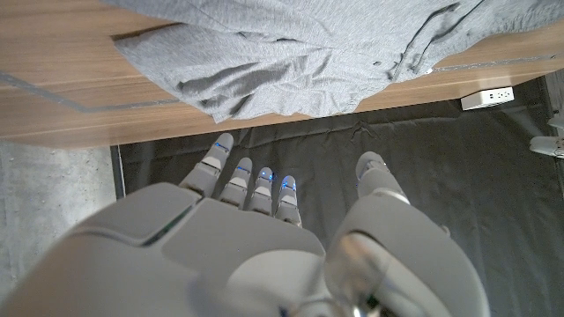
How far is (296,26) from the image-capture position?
0.206 meters

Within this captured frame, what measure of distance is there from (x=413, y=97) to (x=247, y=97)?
0.564m

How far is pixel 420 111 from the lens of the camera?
2.385 feet

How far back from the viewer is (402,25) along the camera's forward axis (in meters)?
0.252

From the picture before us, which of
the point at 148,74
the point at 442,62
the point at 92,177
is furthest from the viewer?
the point at 92,177

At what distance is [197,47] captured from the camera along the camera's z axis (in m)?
0.215

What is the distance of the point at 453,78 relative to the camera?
0.526 m

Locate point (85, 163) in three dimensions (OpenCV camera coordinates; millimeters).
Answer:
(-581, 0, 590)

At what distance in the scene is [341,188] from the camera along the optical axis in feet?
2.143

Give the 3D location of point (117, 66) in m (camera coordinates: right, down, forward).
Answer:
(-0.201, -0.112, 0.244)

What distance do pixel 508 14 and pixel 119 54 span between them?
485mm

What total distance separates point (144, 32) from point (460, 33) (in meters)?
0.394

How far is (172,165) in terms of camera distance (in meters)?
0.592

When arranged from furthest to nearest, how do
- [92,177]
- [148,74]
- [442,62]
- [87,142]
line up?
1. [92,177]
2. [87,142]
3. [442,62]
4. [148,74]

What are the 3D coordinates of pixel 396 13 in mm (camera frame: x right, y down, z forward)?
(139, -164, 231)

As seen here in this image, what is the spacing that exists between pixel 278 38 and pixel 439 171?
31.10 inches

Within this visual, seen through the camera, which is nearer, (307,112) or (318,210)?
(307,112)

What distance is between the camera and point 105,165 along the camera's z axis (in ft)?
2.122

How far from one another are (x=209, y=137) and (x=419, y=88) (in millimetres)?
627

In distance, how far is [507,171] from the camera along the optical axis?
0.761m

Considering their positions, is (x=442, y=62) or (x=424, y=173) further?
(x=424, y=173)

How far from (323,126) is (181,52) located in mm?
518
